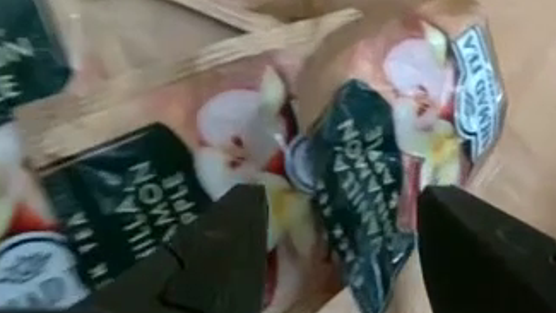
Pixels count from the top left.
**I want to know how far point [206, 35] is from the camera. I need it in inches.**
approx. 4.5 inches

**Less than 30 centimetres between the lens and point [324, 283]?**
yes

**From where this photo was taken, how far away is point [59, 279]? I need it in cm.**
approx. 10.1 centimetres

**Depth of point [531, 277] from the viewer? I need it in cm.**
approx. 6.8 centimetres

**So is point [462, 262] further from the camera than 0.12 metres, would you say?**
no

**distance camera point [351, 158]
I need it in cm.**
approx. 12.1 centimetres

